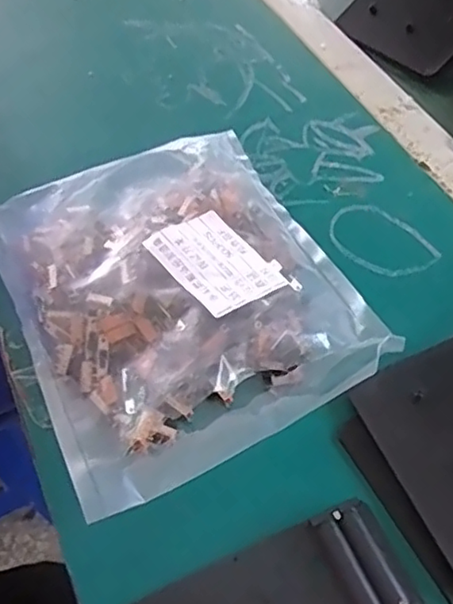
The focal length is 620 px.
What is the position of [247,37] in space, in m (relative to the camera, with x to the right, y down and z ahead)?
(0.018, -0.223, 0.528)

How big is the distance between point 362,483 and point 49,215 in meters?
0.235

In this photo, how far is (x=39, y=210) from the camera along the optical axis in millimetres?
373

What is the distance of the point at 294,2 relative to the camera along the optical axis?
57.3 centimetres

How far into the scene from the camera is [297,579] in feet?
0.869

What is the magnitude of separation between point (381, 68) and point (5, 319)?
35.1cm

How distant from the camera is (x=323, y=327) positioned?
13.04 inches

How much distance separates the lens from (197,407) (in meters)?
0.316

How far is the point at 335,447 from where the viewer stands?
0.301 metres

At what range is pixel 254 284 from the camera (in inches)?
12.66

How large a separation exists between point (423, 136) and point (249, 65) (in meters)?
0.152

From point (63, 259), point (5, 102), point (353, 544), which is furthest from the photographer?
point (5, 102)

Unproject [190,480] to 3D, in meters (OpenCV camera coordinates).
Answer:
(-0.017, 0.085, 0.291)

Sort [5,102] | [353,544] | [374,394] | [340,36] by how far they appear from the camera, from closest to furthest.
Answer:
[353,544]
[374,394]
[5,102]
[340,36]

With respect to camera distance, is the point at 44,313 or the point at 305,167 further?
the point at 305,167

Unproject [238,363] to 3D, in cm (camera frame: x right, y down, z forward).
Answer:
(0.6, 3.0, 29.6)

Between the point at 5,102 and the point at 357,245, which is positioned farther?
the point at 5,102

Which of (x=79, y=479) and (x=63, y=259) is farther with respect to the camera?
(x=63, y=259)

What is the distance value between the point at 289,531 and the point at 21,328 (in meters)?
0.184

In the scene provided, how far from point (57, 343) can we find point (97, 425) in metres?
0.053

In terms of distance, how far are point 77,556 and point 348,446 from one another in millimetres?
136

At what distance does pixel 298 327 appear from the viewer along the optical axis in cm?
33.3

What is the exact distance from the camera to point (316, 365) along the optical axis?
32.3 centimetres
